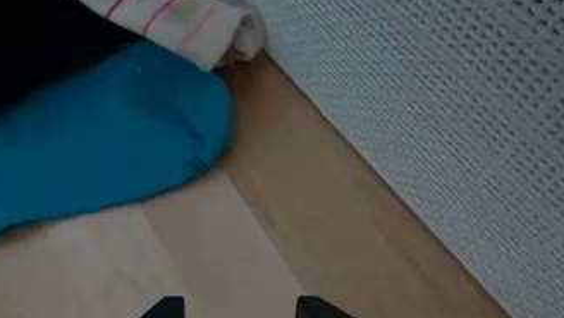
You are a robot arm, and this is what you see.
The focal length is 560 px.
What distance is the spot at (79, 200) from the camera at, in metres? The depth is 0.255 m.
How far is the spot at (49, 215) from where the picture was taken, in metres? Around 0.250 m.
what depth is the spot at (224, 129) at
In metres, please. Approximately 0.268 m.
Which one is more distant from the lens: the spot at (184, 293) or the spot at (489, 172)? The spot at (184, 293) is more distant.
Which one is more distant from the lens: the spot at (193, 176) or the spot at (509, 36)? The spot at (193, 176) sits farther back.
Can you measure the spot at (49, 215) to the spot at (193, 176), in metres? approx 0.072 m
